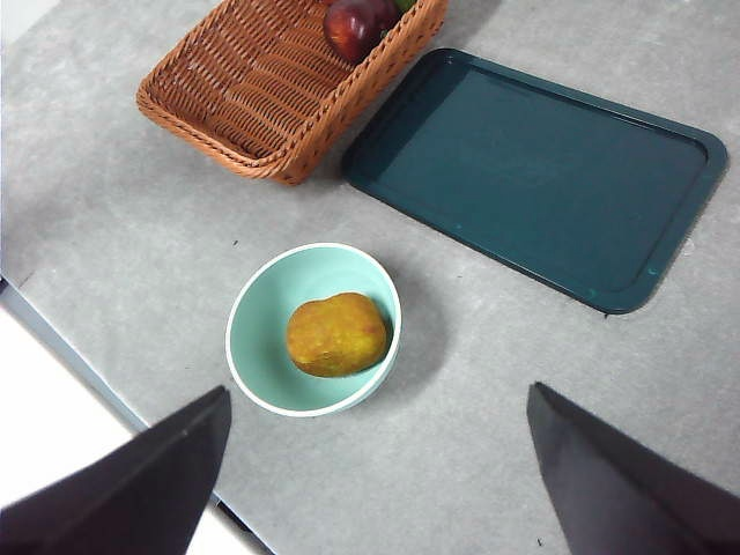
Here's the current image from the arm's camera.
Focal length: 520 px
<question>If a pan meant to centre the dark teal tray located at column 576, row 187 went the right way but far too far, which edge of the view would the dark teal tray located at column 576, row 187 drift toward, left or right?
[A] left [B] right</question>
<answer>A</answer>
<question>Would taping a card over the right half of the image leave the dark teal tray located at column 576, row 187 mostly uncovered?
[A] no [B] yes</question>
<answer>A</answer>
